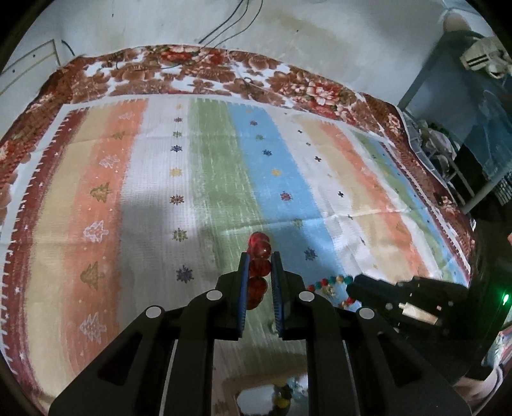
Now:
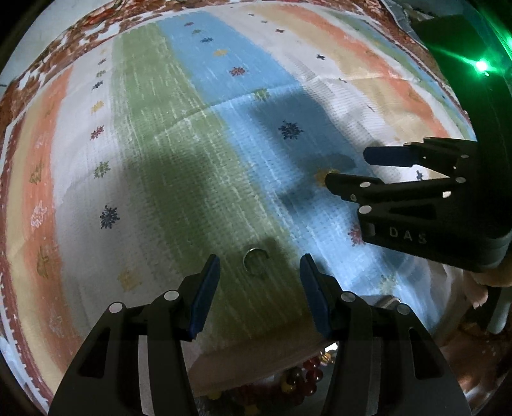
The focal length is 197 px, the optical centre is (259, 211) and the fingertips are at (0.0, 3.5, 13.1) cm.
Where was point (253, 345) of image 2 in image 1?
[263, 377]
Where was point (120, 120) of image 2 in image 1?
[199, 201]
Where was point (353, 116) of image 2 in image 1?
[350, 248]
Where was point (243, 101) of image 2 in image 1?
[286, 226]
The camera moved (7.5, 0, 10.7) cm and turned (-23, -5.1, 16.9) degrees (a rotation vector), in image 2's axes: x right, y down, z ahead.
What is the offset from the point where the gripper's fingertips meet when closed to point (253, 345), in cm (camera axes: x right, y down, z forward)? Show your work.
Match in image 1: (263, 377)
Lens distortion: too large to triangulate
Depth ≈ 11.6 cm
Right of the camera ≈ -0.4 cm
Down from the camera ≈ 9.5 cm
From the fingertips = (right, down, depth) - fingertips = (-0.4, 9.5, 11.6) - (0.0, 3.5, 13.1) = (-0.4, 6.0, -1.5) cm
Between the fingers? no
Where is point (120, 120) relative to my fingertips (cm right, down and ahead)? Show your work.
Match in image 1: (199, 201)
Lens distortion: too large to triangulate
Depth ≈ 16.8 cm
Right of the camera ≈ -16.1 cm
Down from the camera ≈ -10.6 cm
From the fingertips = (right, down, depth) - fingertips = (-16.1, -10.6, 16.8) - (0.0, 3.5, 13.1) = (-16.1, -14.1, 3.7) cm
Between the fingers? no
